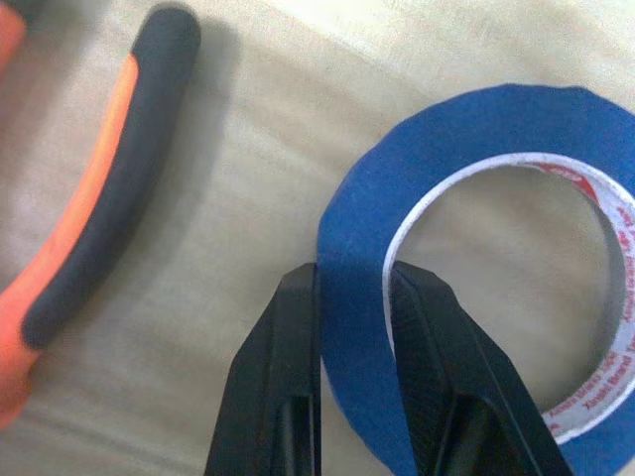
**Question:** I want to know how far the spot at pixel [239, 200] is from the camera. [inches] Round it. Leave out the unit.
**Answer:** 4

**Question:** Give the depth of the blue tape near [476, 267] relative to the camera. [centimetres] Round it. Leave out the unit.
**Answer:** 11

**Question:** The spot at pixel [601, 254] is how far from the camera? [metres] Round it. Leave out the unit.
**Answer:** 0.12

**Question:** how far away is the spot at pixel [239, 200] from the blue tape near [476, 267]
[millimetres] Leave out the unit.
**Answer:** 70

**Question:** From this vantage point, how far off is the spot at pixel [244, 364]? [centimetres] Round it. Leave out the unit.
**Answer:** 7

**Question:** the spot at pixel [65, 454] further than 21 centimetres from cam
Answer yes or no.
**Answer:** no

